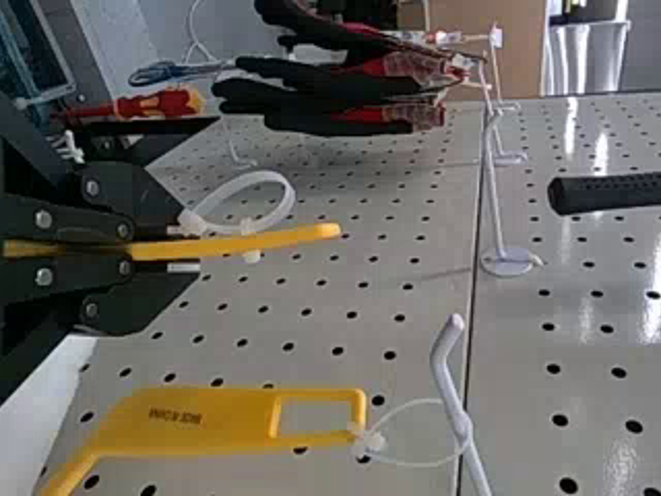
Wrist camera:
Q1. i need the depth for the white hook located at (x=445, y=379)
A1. The estimated depth of the white hook located at (x=445, y=379) from the camera is 115 mm.

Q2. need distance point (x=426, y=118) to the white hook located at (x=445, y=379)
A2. The white hook located at (x=445, y=379) lies at a distance from point (x=426, y=118) of about 317 mm.

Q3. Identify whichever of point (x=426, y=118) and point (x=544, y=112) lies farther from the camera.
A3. Of point (x=426, y=118) and point (x=544, y=112), the more remote from the camera is point (x=544, y=112).

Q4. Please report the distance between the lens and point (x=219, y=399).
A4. By my estimate, point (x=219, y=399) is 156 mm from the camera.

